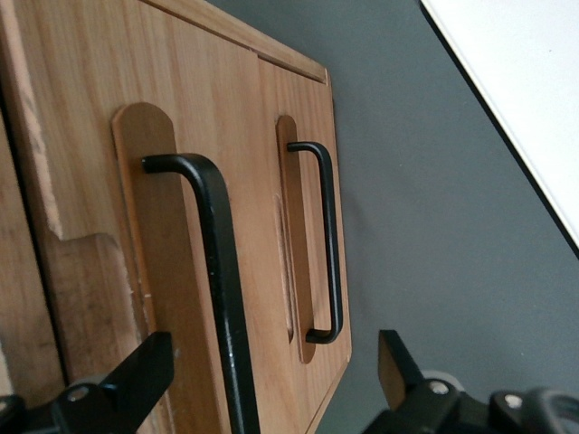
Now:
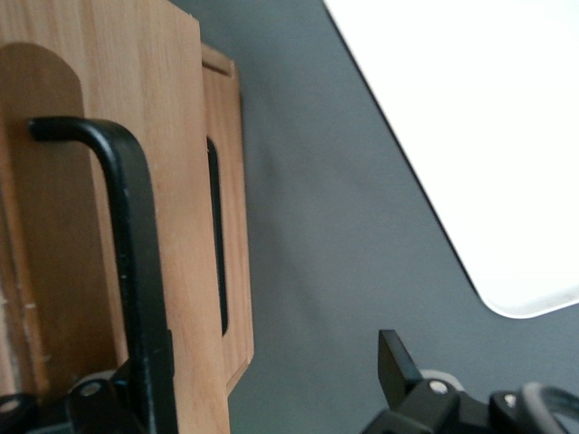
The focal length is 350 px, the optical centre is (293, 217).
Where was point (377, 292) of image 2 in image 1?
[483, 291]
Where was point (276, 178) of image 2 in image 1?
[371, 180]
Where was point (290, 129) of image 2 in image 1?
[385, 131]
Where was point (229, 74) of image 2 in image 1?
[324, 82]
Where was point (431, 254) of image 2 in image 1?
[545, 251]
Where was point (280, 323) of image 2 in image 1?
[378, 323]
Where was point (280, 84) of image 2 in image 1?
[373, 87]
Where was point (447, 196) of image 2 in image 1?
[563, 189]
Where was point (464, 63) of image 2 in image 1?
out of view
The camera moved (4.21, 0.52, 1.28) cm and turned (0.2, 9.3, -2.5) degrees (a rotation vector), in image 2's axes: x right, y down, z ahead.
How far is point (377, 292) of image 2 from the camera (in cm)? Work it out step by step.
Match in image 1: (483, 291)
Lens distortion: small
Corrected for the turn = (483, 291) rotated by (-0.2, -9.3, 2.5) degrees = (412, 294)
Shift in x = 412 - 377 = 35 px
Pixels from centre = 412 - 293 = 119 px
Depth = (focal length × move right - pixels from centre × move ahead) / shift = (350 × 4.21 - 119 × 1.28) / 35 = (1473.5 - 152.32) / 35 = 1321.18 / 35 = 37.7 cm
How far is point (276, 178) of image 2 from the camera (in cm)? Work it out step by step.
Match in image 1: (371, 180)
Lens distortion: small
Corrected for the turn = (371, 180) rotated by (-0.2, -9.3, 2.5) degrees = (314, 184)
Shift in x = 314 - 276 = 38 px
Pixels from centre = 314 - 293 = 21 px
Depth = (focal length × move right - pixels from centre × move ahead) / shift = (350 × 4.21 - 21 × 1.28) / 38 = (1473.5 - 26.88) / 38 = 1446.62 / 38 = 38.1 cm
